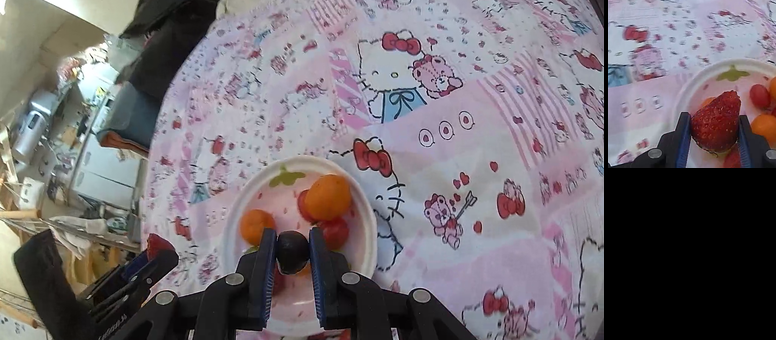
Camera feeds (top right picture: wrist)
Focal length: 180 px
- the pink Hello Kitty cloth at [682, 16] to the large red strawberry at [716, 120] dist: 26 centimeters.
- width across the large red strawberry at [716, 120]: 3 centimeters.
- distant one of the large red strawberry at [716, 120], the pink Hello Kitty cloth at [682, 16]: The pink Hello Kitty cloth.
